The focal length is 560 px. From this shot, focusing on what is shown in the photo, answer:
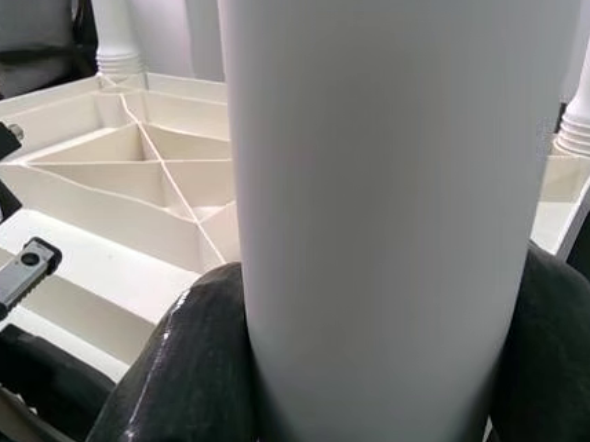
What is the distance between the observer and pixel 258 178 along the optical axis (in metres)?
0.061

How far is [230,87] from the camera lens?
63 millimetres

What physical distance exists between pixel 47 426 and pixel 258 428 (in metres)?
0.136

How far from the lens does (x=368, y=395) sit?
0.062m

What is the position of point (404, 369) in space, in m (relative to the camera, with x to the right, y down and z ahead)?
(0.012, 0.016, 0.061)

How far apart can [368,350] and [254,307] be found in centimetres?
1.5

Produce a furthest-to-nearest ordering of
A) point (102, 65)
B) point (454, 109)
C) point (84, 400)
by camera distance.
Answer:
1. point (102, 65)
2. point (84, 400)
3. point (454, 109)

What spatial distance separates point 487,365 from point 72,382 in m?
0.147

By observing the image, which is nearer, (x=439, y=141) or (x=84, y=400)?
(x=439, y=141)

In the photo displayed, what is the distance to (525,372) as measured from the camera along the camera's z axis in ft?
0.209

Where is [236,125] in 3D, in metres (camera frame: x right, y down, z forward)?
(-0.006, -0.011, 0.063)

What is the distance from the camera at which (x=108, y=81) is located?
57.4cm

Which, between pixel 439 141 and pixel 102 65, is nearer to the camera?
pixel 439 141

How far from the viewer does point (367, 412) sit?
0.208 ft

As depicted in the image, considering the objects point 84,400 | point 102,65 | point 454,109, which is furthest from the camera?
point 102,65

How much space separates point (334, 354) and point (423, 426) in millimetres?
15

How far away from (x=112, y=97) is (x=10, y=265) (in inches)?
16.44

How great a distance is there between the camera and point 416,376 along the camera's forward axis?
61 millimetres

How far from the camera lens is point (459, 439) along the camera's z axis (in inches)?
2.75

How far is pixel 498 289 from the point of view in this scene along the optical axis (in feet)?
0.200

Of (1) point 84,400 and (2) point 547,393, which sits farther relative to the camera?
(1) point 84,400

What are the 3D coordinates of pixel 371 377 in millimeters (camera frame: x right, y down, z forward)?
(8, 17, 61)
